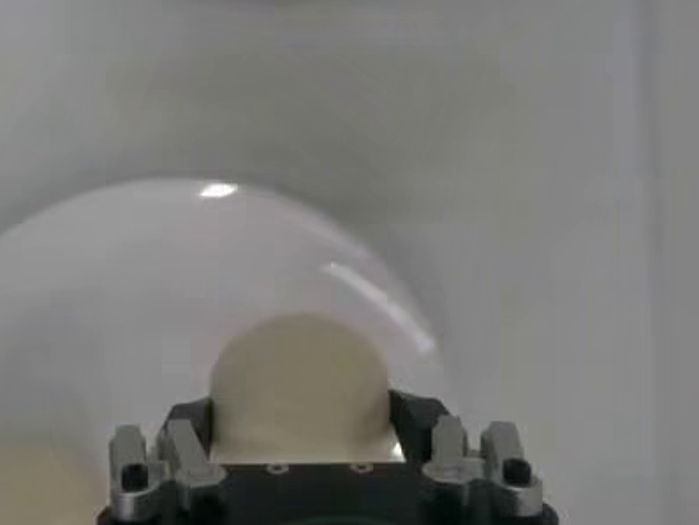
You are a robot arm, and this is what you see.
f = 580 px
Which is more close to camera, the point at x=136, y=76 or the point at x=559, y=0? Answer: The point at x=136, y=76.
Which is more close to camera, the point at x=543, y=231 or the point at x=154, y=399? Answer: The point at x=154, y=399.
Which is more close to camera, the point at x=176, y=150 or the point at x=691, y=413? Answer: The point at x=176, y=150.
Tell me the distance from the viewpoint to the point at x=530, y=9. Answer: 42.2 cm.
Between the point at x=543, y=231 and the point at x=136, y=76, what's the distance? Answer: 28.2 cm.
